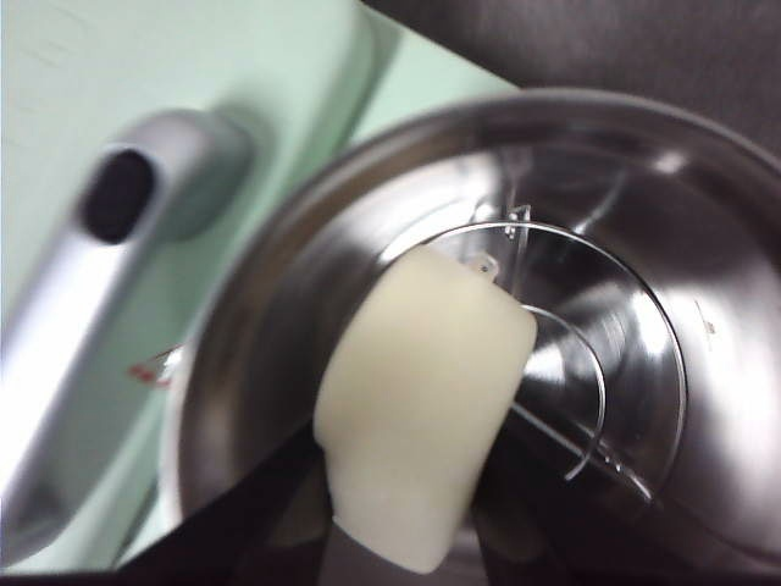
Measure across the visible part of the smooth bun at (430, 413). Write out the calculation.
Physical size ≈ 3.1 cm
Edges: (326, 369), (493, 440)
Size in the image = sqrt((493 - 326)^2 + (440 - 369)^2) = 181 px
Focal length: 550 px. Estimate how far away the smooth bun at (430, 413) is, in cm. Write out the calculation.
Distance from the camera = focal length * physical size / size in the image = 550 * 3.1 / 181 = 9.4 cm
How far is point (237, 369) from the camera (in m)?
0.133
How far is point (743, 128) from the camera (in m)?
0.242
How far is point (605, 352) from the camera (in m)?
0.197
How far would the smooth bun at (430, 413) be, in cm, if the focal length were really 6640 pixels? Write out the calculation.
Distance from the camera = focal length * physical size / size in the image = 6640 * 3.1 / 181 = 113.7 cm
